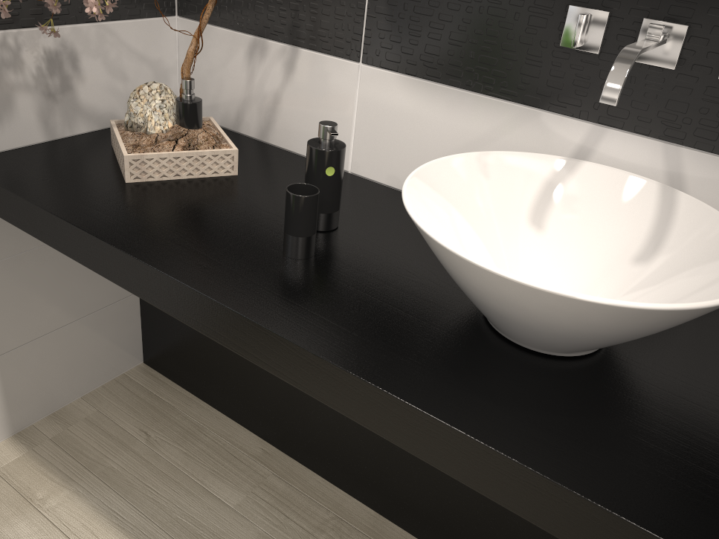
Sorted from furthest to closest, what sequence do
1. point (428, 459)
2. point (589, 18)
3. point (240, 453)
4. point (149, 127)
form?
point (240, 453) → point (149, 127) → point (589, 18) → point (428, 459)

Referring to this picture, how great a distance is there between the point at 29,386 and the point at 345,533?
0.99 metres

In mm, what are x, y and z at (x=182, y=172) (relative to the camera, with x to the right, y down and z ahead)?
(-418, -228, 1550)

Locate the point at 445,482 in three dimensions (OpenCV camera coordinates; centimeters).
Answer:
(21, 52, 163)

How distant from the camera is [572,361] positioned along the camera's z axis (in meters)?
1.07

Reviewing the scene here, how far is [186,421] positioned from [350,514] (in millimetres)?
594

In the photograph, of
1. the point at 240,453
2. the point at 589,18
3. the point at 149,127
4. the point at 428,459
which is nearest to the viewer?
the point at 428,459

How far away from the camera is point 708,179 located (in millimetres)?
1213

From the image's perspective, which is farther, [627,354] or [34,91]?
[34,91]

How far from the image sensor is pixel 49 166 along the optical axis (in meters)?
1.53

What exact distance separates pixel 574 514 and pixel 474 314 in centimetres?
40

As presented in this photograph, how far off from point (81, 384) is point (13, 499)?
1.34ft

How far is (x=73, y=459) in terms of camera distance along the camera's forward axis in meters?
1.88

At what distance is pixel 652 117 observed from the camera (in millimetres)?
1229

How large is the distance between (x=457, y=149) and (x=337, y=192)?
0.32 metres

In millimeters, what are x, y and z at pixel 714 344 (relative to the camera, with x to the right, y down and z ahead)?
(621, 131, 1155)

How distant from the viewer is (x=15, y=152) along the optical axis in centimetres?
158

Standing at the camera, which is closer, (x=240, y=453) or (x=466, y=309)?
(x=466, y=309)

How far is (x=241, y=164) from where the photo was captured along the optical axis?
1.66 meters

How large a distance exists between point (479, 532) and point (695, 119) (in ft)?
3.48

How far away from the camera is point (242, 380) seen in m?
1.97

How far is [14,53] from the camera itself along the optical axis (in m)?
1.52

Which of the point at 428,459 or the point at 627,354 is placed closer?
the point at 428,459
